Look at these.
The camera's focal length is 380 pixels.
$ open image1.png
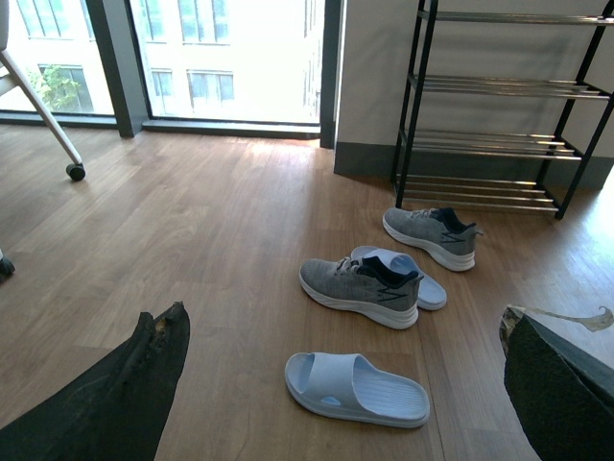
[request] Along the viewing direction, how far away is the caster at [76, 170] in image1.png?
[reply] 4.3 ft.
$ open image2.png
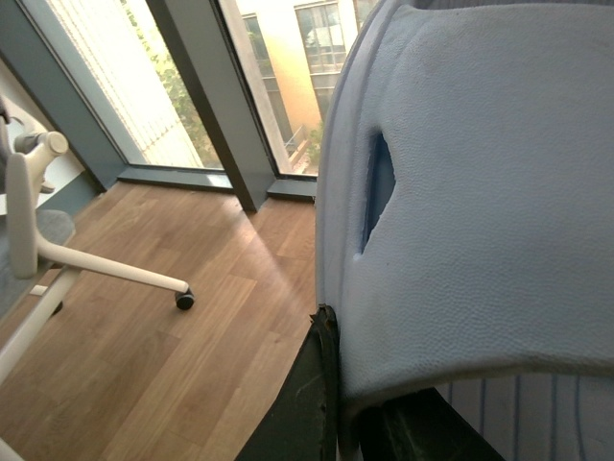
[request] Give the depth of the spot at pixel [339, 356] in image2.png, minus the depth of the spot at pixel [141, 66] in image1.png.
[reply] -5.2 ft.
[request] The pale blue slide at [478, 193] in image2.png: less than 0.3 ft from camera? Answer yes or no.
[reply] Yes.
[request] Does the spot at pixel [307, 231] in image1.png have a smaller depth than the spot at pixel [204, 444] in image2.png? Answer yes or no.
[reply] No.
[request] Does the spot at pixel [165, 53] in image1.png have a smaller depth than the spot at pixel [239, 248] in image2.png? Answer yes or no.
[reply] No.
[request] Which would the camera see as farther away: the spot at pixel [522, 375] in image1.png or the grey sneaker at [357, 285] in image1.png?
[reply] The grey sneaker at [357, 285] in image1.png.
